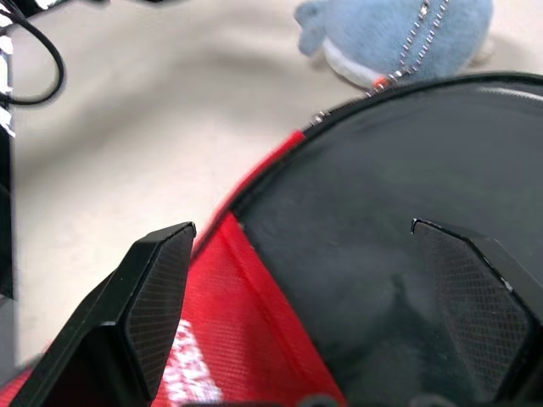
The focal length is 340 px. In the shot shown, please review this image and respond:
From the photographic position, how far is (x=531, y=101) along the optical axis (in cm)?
17.2

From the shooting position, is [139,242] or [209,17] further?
[209,17]

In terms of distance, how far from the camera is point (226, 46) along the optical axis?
282 millimetres

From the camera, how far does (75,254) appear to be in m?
0.194

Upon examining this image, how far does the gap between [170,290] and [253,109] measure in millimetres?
170

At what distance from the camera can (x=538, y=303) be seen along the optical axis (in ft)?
0.201

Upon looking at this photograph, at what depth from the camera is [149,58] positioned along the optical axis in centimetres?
29.5

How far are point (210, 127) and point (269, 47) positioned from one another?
3.57 inches

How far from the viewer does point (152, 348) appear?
0.070 m

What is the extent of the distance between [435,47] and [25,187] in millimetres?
283

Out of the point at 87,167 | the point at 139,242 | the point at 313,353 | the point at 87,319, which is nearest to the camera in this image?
the point at 87,319

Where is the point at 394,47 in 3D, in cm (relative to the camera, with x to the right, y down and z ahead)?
(7.7, -9.3, 19.9)

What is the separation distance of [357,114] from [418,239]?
100mm

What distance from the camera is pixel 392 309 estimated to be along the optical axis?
0.131 metres

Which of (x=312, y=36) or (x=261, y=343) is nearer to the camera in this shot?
(x=261, y=343)

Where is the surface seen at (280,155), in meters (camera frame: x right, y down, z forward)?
(0.007, -0.025, 0.173)

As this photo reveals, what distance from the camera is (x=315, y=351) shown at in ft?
0.398

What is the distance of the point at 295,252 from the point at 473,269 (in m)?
0.085

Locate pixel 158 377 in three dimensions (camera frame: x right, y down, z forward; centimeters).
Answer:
(-2.4, 3.9, 7.4)

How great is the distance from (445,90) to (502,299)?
6.16 inches

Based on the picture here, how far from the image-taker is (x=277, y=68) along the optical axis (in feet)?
0.822

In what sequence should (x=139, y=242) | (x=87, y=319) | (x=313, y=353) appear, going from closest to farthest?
(x=87, y=319) < (x=139, y=242) < (x=313, y=353)

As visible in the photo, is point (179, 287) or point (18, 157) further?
point (18, 157)
